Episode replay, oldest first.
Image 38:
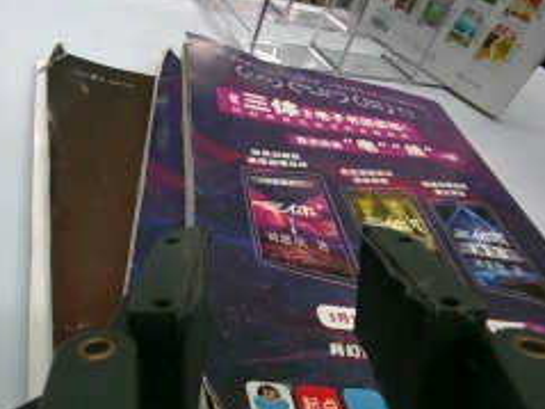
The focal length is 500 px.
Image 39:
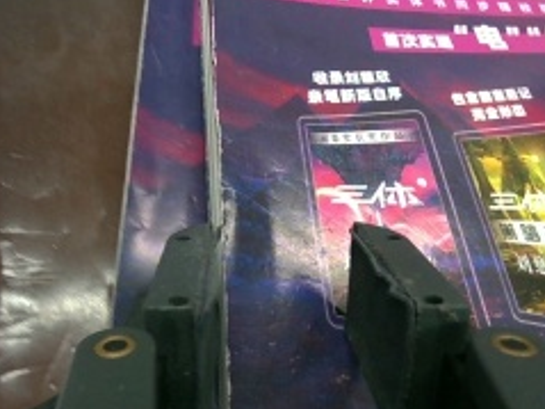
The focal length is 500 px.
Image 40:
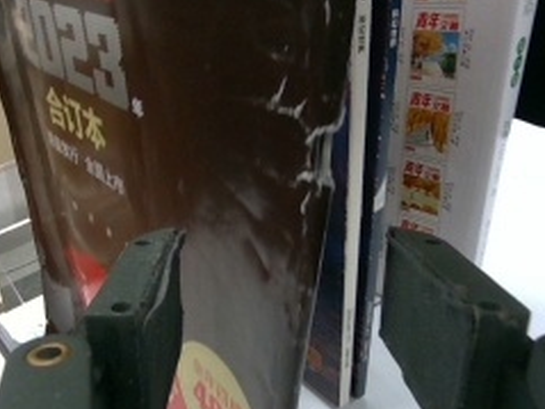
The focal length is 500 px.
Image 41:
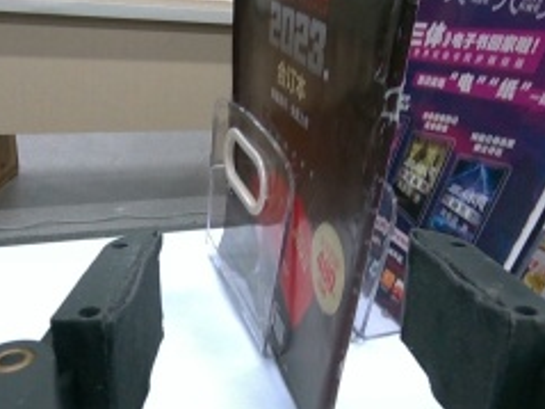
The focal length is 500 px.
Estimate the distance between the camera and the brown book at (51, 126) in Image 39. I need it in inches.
5.1
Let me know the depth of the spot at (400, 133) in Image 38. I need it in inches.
12.0
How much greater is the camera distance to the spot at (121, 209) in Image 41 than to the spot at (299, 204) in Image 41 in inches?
60.6
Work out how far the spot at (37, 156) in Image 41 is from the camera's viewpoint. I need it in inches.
83.3
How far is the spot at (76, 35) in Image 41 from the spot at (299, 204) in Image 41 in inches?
53.3
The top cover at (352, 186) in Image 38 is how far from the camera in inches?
9.4
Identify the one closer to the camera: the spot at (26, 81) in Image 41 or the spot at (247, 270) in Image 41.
spot at (247, 270) in Image 41
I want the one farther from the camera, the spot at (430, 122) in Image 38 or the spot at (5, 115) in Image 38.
spot at (430, 122) in Image 38
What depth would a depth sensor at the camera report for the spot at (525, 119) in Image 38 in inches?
18.5
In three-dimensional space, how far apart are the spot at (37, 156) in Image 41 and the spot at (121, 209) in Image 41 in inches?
23.7
